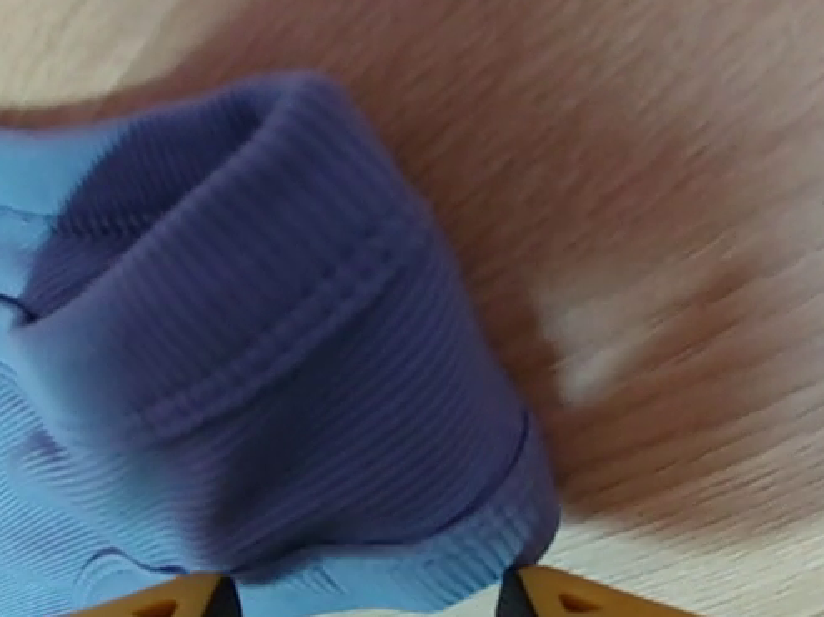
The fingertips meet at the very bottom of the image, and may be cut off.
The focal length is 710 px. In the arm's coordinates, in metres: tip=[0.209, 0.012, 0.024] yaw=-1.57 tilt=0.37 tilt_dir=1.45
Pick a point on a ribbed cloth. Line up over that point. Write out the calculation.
Ribbed cloth: pixel (52, 373)
Spot straight below the gripper: (390, 577)
Gap right in the picture ≈ -0.049 m
Gap up in the picture ≈ 0.028 m
Picture right, in the arm's axes = (cos(yaw), sin(yaw)) = (cos(-1.57), sin(-1.57)) = (0.001, -1.000)
Picture up, in the arm's axes = (-sin(yaw), cos(yaw)) = (1.000, 0.001)
Move = gap right × picture right + gap up × picture up = -0.049 × (0.001, -1.000) + 0.028 × (1.000, 0.001) = (0.028, 0.049) m
Target = tip + move = (0.209, 0.012) + (0.028, 0.049) = (0.237, 0.061) m
Length of the move = √(0.028² + 0.049²) = 0.056 m
Lined up already (within 0.02 m)? 0.056 ≥ 0.02, so no
